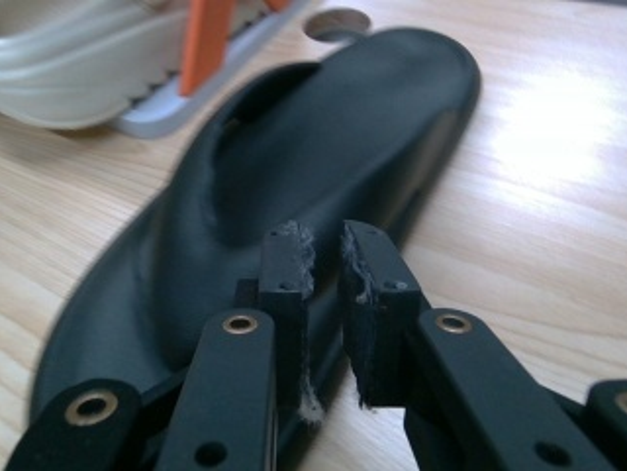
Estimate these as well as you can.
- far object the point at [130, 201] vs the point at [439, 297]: point at [130, 201]
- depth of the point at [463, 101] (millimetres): 227
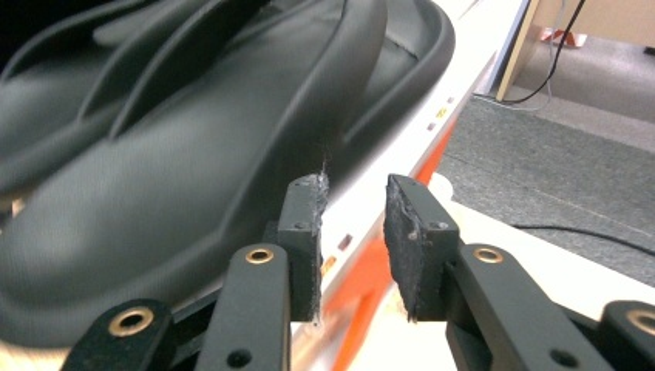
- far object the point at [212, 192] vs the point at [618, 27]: point at [618, 27]
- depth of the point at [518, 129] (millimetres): 1305
